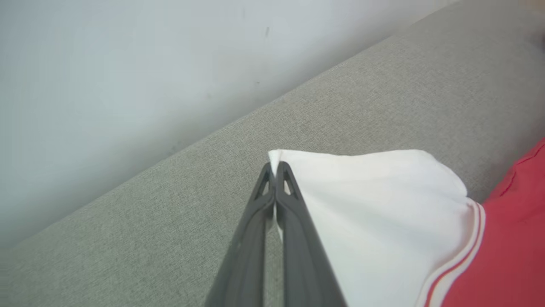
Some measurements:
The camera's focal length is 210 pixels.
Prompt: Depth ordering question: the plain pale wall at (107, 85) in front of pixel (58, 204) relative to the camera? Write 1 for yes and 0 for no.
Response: 1

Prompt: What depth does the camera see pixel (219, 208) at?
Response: About 19.5 centimetres.

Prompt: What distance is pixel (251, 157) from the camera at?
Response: Looks like 22.0 centimetres.

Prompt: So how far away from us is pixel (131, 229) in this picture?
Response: It's about 18.9 centimetres away.

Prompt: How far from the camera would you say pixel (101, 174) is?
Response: Somewhere near 32.2 centimetres.

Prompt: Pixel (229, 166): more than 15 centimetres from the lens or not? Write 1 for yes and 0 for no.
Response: 1

